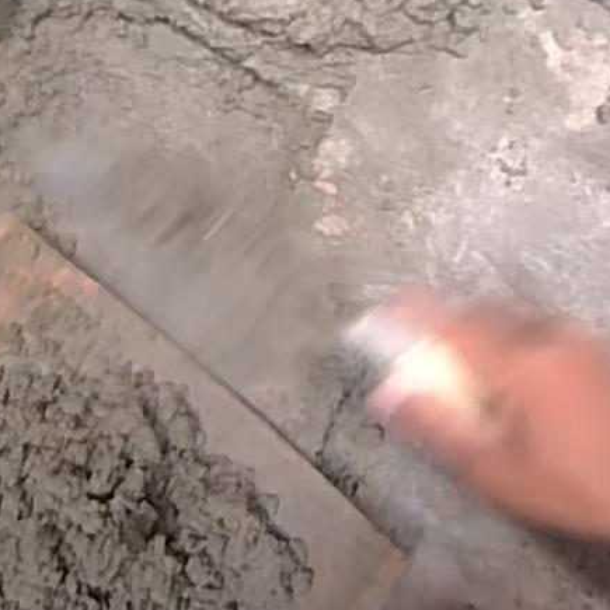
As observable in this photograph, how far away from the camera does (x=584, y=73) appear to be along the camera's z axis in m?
0.57

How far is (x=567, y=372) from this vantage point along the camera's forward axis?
1.066 feet

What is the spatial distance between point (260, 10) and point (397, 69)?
4.00 inches

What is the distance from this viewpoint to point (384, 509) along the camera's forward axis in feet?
1.87

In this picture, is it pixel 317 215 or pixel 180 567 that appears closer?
pixel 180 567

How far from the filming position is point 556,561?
55.5cm

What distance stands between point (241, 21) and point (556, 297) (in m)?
0.29

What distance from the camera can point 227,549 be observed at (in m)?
0.53

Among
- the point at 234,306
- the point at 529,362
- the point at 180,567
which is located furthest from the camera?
the point at 234,306

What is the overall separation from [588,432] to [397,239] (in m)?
0.28

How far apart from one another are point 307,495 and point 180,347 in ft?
0.45

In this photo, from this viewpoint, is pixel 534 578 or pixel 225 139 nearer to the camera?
pixel 534 578

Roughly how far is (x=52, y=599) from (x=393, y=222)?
0.34 metres

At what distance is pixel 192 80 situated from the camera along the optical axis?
63.0 cm

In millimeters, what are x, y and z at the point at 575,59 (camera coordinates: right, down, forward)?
(177, -160, 573)

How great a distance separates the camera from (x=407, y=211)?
582mm

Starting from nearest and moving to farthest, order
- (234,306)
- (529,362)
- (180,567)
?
(529,362) < (180,567) < (234,306)

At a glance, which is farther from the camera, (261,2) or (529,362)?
(261,2)

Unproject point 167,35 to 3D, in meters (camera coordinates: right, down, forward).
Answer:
(-0.105, -0.200, 0.629)

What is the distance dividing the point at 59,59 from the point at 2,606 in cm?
41.2

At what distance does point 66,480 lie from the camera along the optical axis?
0.51 m

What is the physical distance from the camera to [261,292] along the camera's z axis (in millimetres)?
577

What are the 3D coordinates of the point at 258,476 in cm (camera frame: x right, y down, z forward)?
(-3.3, 11.9, 55.6)
